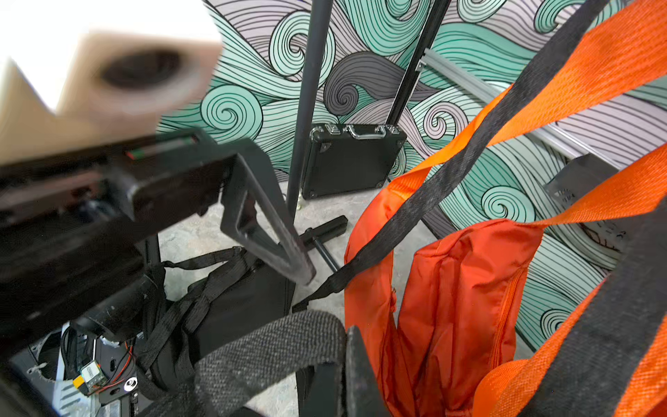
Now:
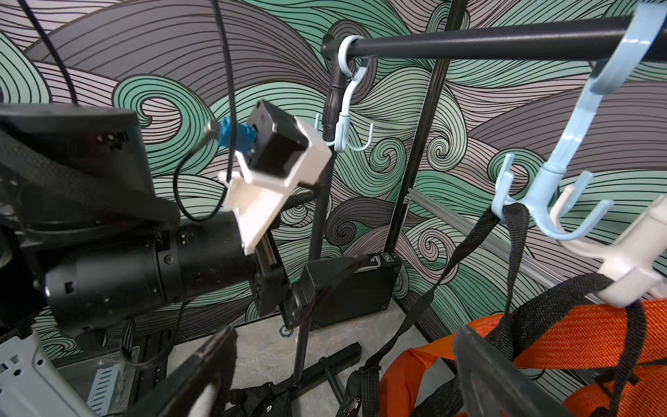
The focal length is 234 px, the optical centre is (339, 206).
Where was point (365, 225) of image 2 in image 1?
[369, 94]
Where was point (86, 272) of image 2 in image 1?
moved
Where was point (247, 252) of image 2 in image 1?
moved
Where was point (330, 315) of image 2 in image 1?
[326, 187]
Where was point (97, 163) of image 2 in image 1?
moved
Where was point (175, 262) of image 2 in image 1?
moved
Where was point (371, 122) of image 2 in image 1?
out of view
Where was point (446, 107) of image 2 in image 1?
out of view
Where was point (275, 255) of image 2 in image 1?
moved
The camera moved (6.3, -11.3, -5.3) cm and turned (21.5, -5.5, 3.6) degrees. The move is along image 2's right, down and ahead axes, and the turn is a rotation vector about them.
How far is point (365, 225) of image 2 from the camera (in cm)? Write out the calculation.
Match in image 1: (369, 94)
Lens distortion: small, but non-square pixels can throw off triangulation
Estimated depth ≈ 88.4 cm
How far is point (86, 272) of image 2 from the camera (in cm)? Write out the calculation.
Match in image 1: it moved, so can't triangulate
Estimated depth ≈ 14.3 cm
